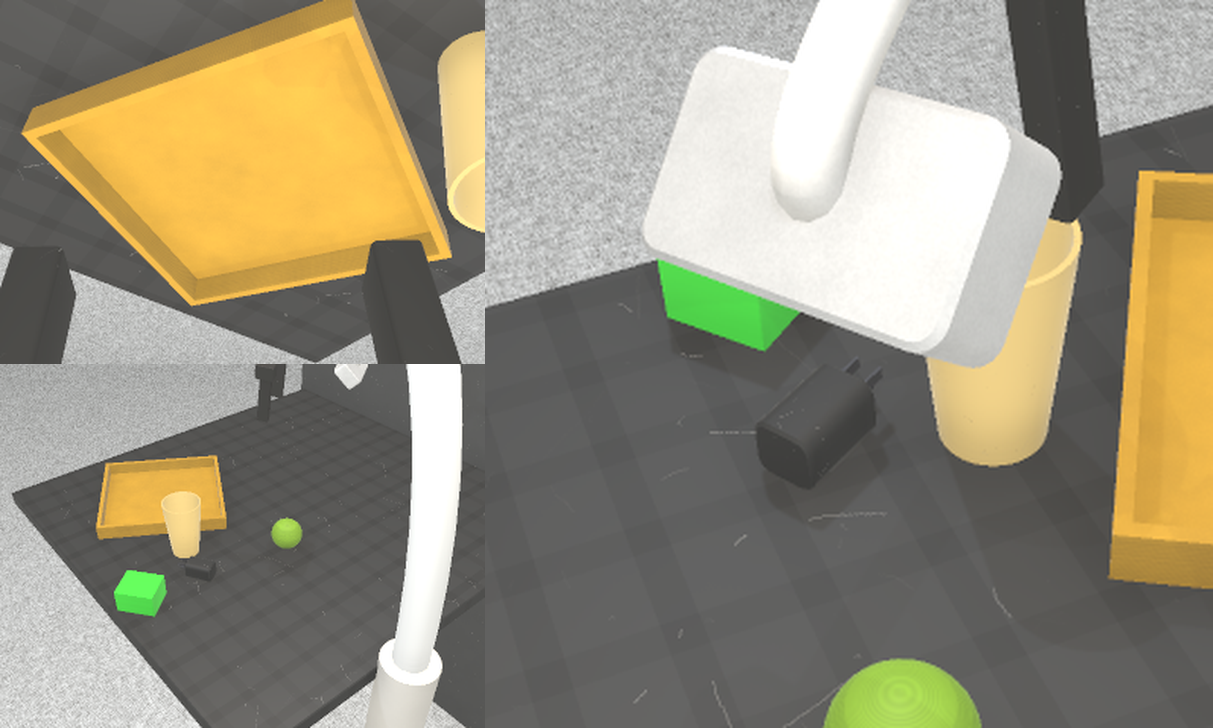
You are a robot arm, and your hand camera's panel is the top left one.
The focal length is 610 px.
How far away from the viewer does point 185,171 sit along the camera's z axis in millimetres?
485

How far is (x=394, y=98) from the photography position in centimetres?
41.8

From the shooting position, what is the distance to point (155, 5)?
37.4 centimetres

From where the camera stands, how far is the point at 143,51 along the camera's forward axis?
40.2 cm

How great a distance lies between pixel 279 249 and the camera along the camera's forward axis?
555 millimetres

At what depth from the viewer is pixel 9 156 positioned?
49.0 centimetres
